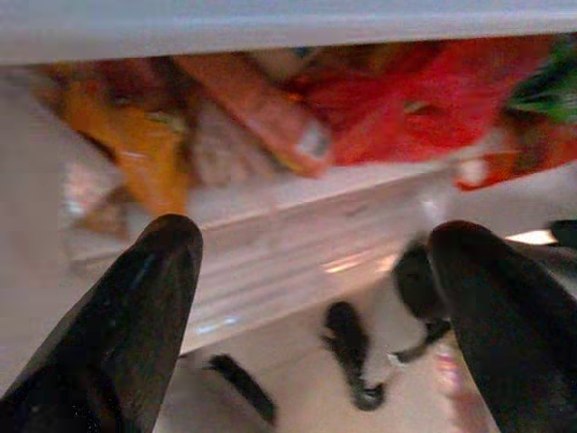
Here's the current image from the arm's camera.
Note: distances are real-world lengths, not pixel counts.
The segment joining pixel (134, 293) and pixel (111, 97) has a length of 0.200 metres.
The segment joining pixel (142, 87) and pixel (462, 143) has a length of 0.238 metres.
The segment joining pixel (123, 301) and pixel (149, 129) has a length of 0.189 metres.
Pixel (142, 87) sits 0.242 metres from the camera.
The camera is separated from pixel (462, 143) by 0.289 metres.
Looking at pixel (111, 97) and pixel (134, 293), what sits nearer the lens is pixel (134, 293).
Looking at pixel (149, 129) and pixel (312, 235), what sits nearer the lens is pixel (149, 129).
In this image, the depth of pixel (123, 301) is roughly 0.063 metres.
